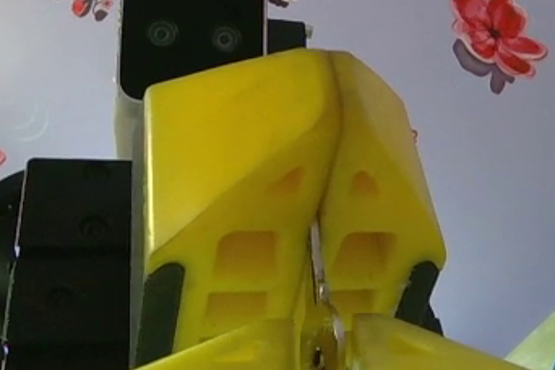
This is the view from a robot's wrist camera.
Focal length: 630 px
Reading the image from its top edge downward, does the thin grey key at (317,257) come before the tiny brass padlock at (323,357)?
yes
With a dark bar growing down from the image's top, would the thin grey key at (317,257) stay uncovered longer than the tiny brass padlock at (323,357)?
no
